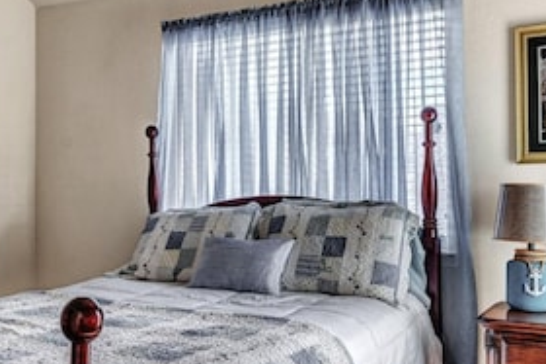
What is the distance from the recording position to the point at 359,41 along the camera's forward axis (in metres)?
3.61

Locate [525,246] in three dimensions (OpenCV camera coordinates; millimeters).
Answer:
(1072, 275, 3248)

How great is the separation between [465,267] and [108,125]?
2.31m

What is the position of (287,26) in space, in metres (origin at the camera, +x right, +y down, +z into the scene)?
(0.07, -0.79, 3.81)

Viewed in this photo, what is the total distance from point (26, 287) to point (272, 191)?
1954 mm

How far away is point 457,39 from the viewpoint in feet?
11.1

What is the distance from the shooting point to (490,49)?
3351mm

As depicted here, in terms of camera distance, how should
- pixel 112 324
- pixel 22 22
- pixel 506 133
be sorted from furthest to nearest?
1. pixel 22 22
2. pixel 506 133
3. pixel 112 324

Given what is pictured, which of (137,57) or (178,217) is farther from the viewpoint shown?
(137,57)

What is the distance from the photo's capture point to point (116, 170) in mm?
4478

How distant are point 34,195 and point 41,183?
3.9 inches

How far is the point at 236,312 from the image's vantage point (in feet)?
8.71

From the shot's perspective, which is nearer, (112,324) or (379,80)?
(112,324)

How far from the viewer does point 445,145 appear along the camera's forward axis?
3.40m

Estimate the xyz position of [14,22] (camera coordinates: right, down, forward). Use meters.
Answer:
(-1.66, -1.03, 4.70)

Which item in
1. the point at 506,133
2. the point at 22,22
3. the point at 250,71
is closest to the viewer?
the point at 506,133

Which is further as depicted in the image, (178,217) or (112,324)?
(178,217)

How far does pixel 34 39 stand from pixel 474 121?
116 inches

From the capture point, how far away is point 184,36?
4.15 m

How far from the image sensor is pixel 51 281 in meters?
4.75

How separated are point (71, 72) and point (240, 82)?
1.33 metres

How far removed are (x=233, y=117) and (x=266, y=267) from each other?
1.16m

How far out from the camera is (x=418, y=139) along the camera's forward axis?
3.49m
